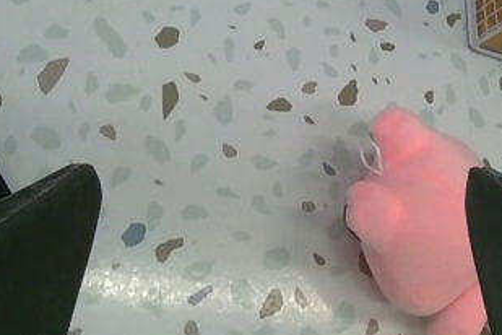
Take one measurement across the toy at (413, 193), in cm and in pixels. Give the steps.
Actual span ≈ 12.5 cm
Edge pixels: (410, 112), (418, 315)
Span in pixels = √((418 - 410)² + (315 - 112)²) = 203 px
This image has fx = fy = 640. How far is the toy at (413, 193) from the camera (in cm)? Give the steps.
Depth = focal length × actual span / span in pixels = 640 × 12.5 / 203 = 39.4 cm
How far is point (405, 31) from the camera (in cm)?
52.8
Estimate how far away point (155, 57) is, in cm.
42.6
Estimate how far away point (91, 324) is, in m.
0.349
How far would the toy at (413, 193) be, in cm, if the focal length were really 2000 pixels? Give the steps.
Depth = focal length × actual span / span in pixels = 2000 × 12.5 / 203 = 123.2 cm
